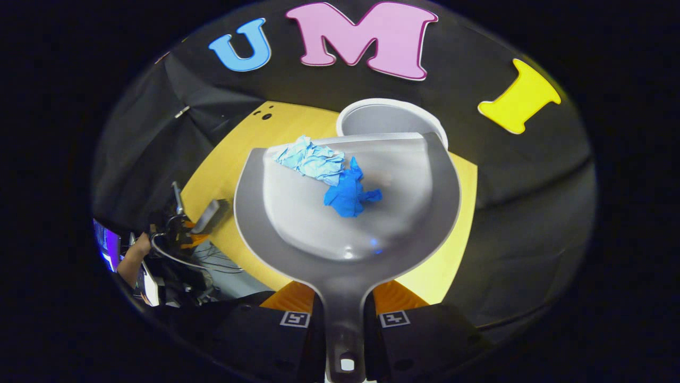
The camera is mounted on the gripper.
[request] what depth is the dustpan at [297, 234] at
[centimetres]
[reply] About 14.4 centimetres.
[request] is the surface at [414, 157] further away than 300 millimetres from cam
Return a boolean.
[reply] False
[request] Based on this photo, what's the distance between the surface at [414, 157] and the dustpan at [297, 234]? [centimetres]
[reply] About 13.6 centimetres.
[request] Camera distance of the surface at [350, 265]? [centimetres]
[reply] About 12.4 centimetres.
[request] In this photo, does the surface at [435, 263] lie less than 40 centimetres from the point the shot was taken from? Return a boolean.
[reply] True
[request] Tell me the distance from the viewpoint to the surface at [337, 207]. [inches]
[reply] About 5.9 inches.
